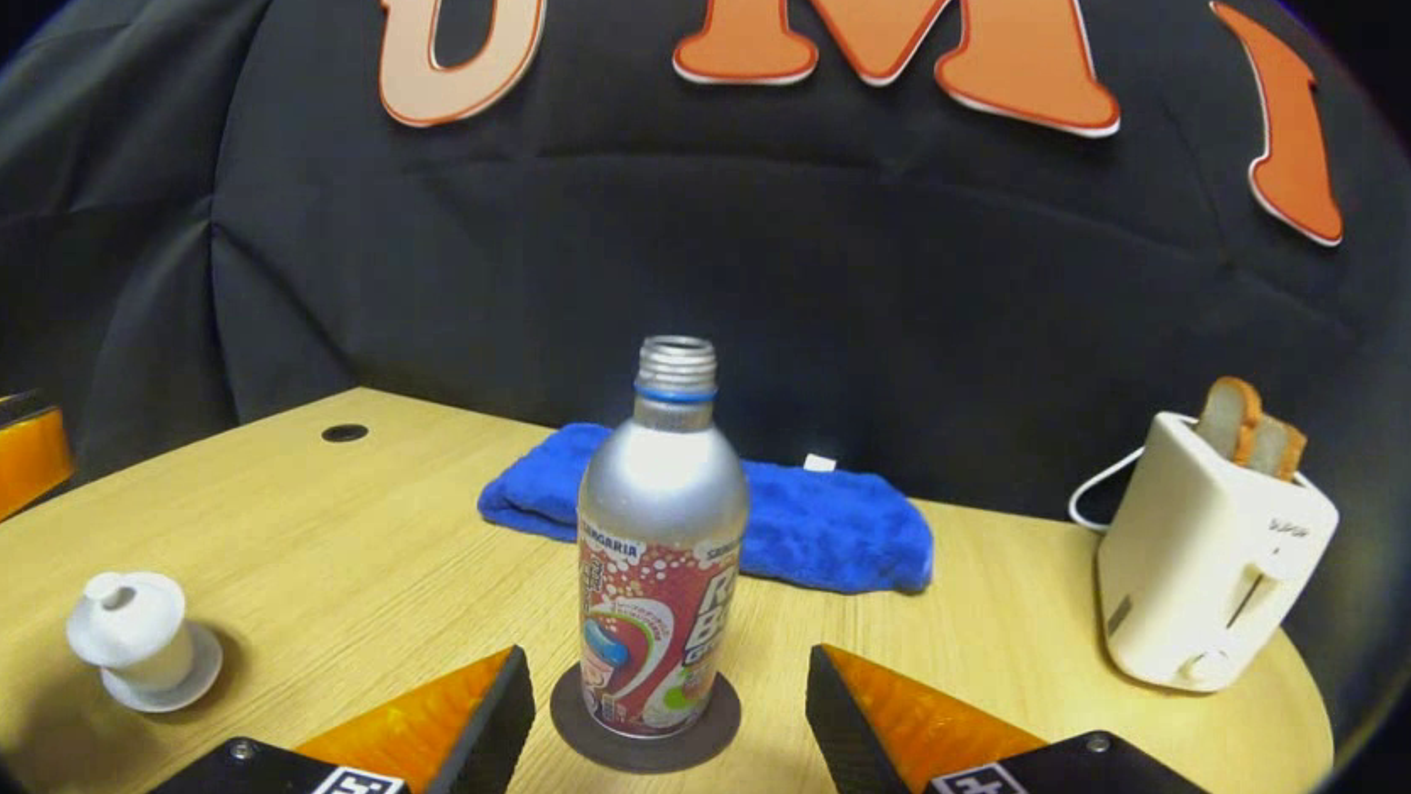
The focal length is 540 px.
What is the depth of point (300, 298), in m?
0.643
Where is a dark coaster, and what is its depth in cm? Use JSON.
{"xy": [647, 755], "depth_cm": 19.6}
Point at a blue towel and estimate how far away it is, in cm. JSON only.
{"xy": [834, 539], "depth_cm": 35.0}
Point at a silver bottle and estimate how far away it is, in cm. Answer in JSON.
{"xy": [662, 501], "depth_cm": 15.2}
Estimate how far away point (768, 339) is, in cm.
43.5
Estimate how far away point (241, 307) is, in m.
0.689
